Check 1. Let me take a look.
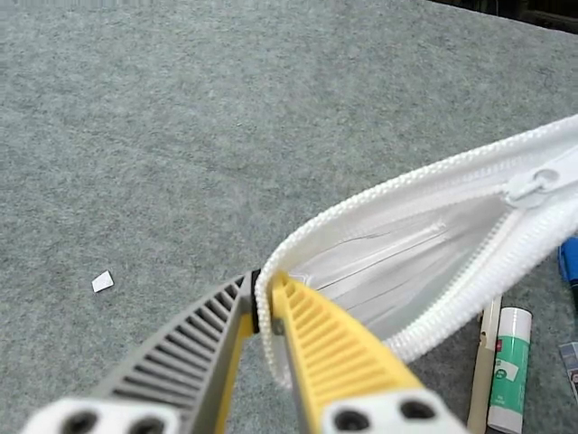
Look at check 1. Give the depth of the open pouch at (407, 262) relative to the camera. The depth of the open pouch at (407, 262) is 5.8 inches.
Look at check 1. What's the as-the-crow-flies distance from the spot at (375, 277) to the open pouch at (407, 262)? From the spot at (375, 277) to the open pouch at (407, 262) it is 0.5 inches.
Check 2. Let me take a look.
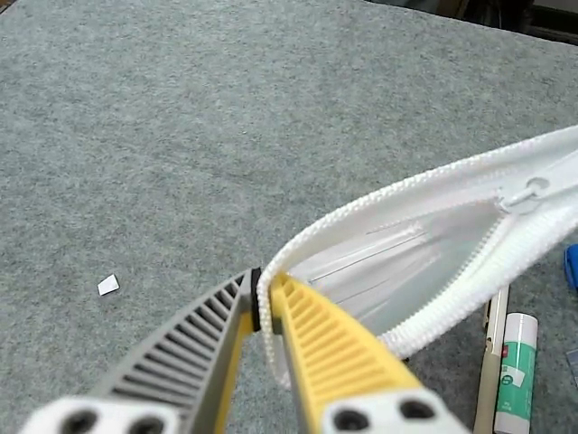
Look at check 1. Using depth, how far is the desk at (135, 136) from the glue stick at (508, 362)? The segment joining the desk at (135, 136) and the glue stick at (508, 362) has a length of 13.7 inches.
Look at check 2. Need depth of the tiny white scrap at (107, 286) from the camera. The scene depth at the tiny white scrap at (107, 286) is 12.5 inches.
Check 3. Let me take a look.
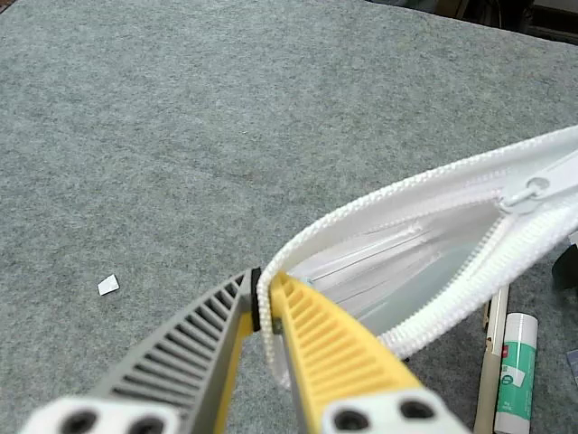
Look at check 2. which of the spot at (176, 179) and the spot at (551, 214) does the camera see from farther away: Between the spot at (176, 179) and the spot at (551, 214), the more distant from the lens is the spot at (176, 179).
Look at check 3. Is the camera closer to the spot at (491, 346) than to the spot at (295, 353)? No.
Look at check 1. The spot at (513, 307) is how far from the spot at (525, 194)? The distance from the spot at (525, 194) to the spot at (513, 307) is 8.3 inches.
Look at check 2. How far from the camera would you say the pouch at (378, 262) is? The pouch at (378, 262) lies at roughly 6.0 inches from the camera.
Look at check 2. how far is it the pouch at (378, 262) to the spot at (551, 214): The real-world distance between the pouch at (378, 262) and the spot at (551, 214) is approximately 2.3 inches.
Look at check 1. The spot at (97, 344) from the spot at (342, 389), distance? Taking depth into account, the spot at (97, 344) and the spot at (342, 389) are 10.4 inches apart.
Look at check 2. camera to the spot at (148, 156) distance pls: The camera is separated from the spot at (148, 156) by 14.7 inches.
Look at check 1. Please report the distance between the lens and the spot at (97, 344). The spot at (97, 344) appears at a camera distance of 11.7 inches.
